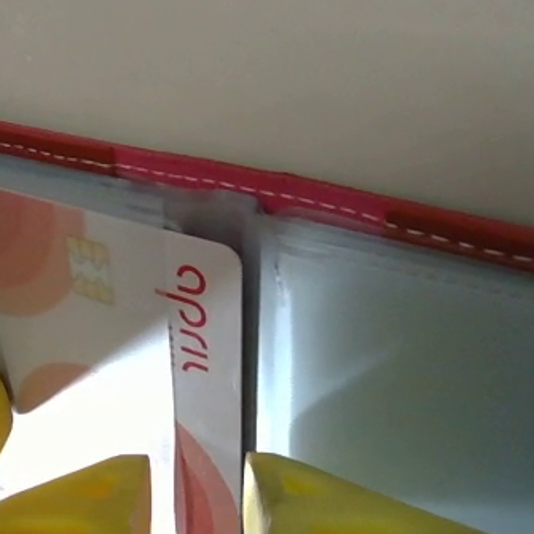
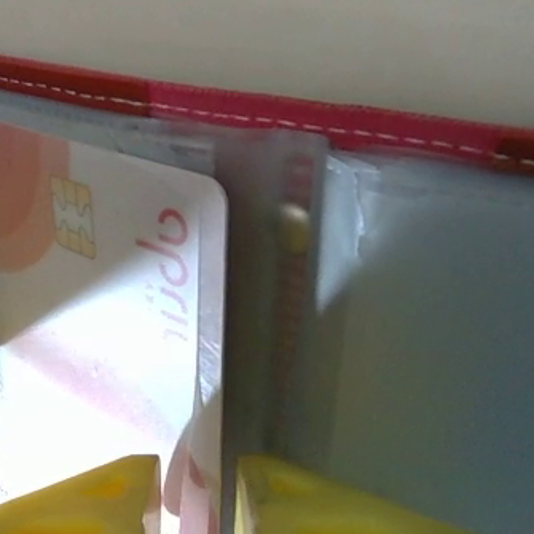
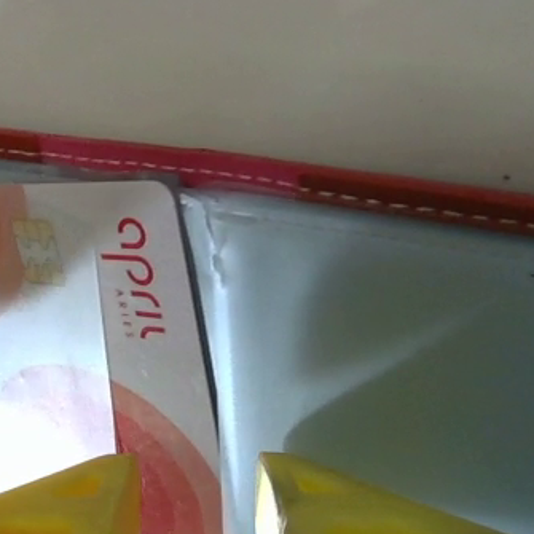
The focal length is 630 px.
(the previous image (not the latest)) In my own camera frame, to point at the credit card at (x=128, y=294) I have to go up.
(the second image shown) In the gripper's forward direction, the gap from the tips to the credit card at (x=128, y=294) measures 13 mm.
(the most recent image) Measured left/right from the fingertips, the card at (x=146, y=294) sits 8 mm to the left.
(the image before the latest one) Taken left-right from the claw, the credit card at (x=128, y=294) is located 11 mm to the left.
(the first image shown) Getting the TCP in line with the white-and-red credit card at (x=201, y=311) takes 0 mm to the right and 22 mm up.
